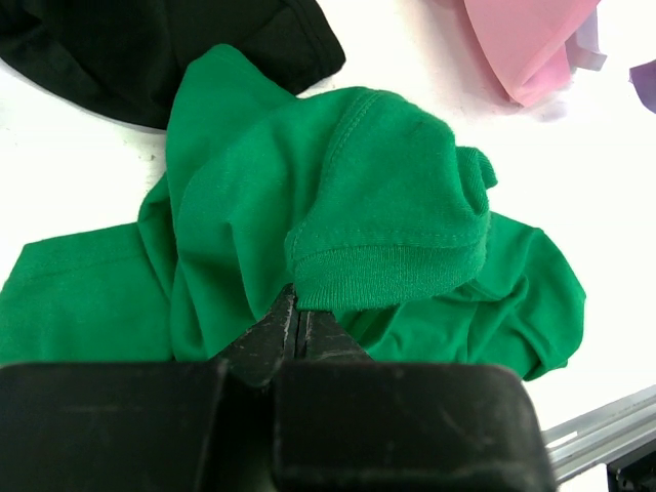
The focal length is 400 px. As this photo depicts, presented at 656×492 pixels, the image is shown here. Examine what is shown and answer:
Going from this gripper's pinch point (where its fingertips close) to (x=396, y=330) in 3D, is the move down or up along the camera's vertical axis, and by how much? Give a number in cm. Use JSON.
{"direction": "down", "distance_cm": 3.8}

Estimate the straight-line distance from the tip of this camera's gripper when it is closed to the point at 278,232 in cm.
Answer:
3.0

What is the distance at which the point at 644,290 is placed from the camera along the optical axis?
1.348 feet

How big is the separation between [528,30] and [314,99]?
0.654 feet

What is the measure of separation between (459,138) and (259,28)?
0.175 m

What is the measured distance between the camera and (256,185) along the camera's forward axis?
165 millimetres

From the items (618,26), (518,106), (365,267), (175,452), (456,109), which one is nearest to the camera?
(175,452)

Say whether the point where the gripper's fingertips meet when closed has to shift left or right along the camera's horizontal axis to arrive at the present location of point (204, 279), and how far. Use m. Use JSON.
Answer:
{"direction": "left", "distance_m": 0.049}

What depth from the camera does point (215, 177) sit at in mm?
166

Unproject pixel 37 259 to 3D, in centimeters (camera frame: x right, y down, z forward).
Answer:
(-14.6, 0.5, 20.5)

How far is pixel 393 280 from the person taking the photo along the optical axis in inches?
4.61

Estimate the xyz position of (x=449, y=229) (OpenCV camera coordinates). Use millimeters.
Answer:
(38, -6, 117)

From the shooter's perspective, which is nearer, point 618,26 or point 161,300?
point 161,300

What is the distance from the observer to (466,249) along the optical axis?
11.8 cm

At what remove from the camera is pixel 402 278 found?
0.117 metres

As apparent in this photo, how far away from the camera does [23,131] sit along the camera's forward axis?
0.685ft

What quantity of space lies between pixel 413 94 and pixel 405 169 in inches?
8.17

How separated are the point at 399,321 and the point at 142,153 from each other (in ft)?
0.638

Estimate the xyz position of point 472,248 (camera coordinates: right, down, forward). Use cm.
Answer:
(4.5, 0.0, 11.9)

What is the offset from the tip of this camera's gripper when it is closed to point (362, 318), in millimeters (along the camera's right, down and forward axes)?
(30, 24, 90)

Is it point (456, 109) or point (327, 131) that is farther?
point (456, 109)

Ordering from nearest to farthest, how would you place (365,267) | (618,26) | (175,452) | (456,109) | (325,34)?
(175,452), (365,267), (325,34), (456,109), (618,26)

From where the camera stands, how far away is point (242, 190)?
164 mm

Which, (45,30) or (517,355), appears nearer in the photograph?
(45,30)

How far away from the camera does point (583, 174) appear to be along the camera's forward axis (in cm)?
38.4

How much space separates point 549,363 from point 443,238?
236 mm

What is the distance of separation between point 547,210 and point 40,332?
15.33 inches
